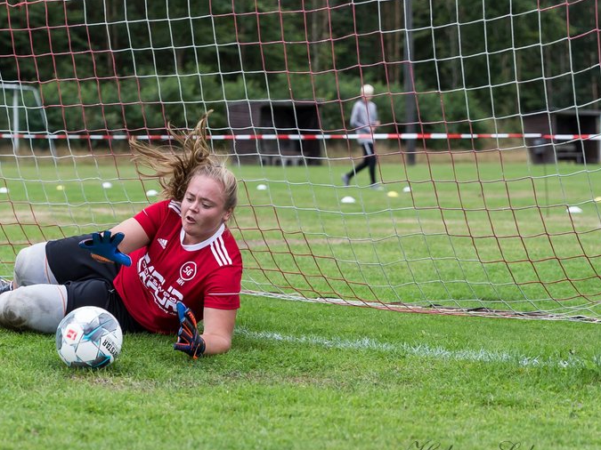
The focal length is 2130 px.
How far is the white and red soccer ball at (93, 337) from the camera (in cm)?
872.7
